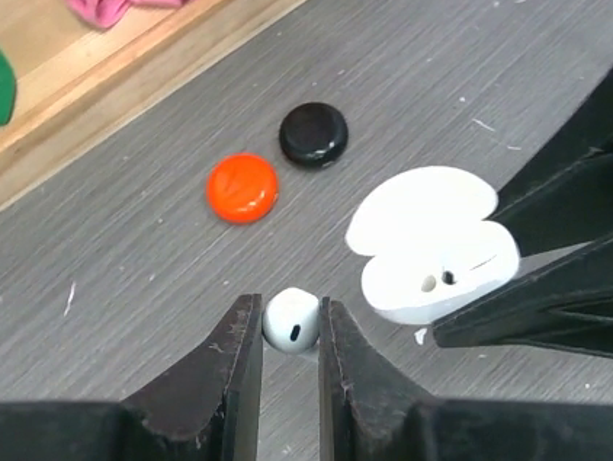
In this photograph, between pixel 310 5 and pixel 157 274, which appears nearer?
pixel 157 274

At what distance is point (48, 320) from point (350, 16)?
31.8 cm

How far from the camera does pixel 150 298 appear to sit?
0.384 m

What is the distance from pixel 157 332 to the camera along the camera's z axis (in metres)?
0.374

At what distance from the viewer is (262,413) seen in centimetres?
34.4

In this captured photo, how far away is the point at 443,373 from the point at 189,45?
0.289 metres

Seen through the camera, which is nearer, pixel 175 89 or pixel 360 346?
pixel 360 346

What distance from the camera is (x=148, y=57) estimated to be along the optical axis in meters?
0.405

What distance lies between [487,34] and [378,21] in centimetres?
8.1

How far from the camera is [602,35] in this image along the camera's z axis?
40.5cm

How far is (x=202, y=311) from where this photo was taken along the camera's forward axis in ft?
1.229

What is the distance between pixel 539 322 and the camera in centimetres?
17.6

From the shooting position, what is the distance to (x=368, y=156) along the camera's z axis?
398 millimetres

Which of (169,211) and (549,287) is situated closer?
(549,287)

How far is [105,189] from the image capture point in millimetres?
421

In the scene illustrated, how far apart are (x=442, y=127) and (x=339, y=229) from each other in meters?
0.102

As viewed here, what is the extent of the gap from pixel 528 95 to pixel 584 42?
5.9 centimetres

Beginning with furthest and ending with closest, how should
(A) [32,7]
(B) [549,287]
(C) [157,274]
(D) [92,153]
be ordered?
1. (A) [32,7]
2. (D) [92,153]
3. (C) [157,274]
4. (B) [549,287]

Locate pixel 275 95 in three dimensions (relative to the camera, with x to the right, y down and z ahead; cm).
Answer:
(-2.4, -10.1, 42.9)

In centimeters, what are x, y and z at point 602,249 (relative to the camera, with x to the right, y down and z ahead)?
(7.9, 0.5, 15.3)

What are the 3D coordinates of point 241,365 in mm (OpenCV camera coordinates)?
(-11, 23, 97)

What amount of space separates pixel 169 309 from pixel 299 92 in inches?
7.26

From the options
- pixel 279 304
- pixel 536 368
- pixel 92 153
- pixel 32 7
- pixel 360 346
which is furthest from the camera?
pixel 32 7
